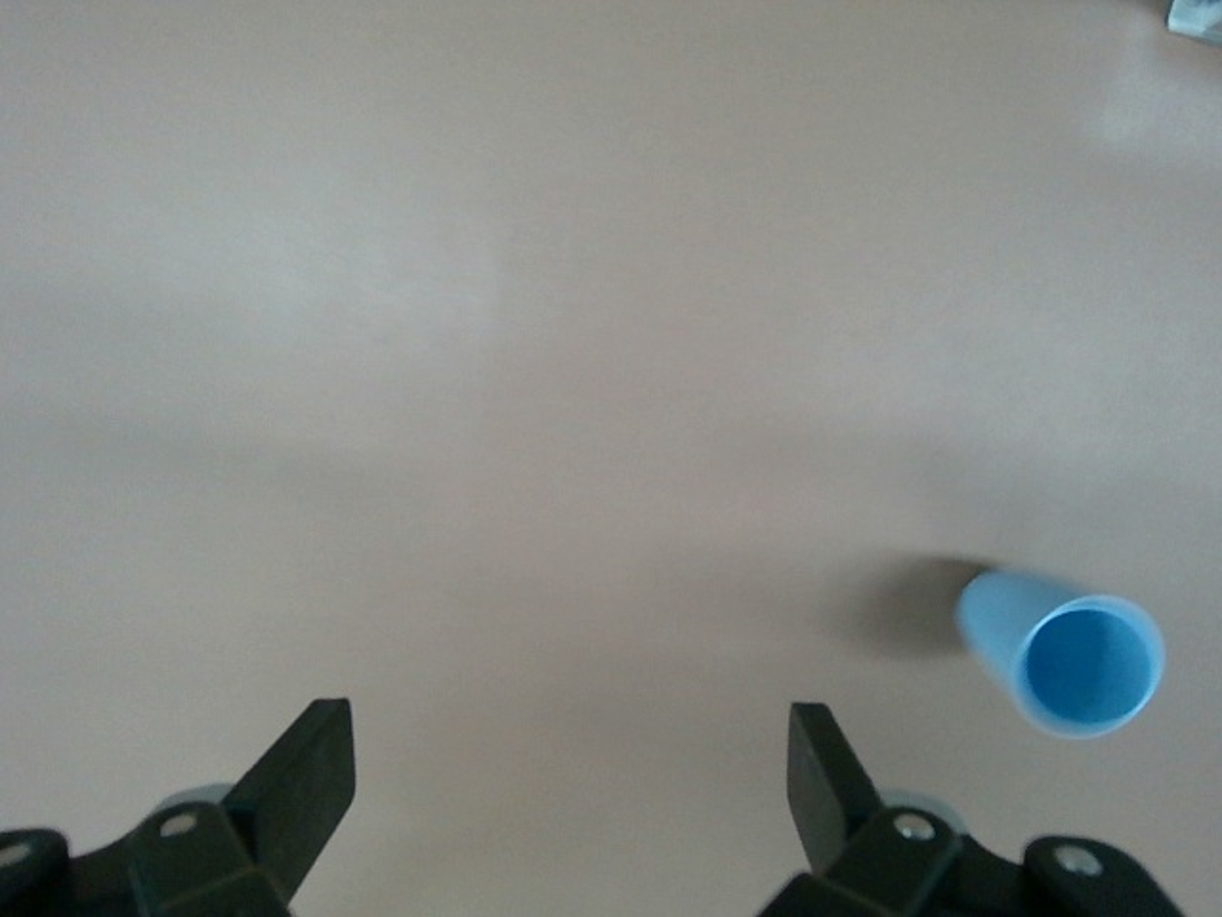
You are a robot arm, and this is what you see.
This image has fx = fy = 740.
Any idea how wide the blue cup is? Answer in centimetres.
7.8 centimetres
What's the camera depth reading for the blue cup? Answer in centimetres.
44.3 centimetres
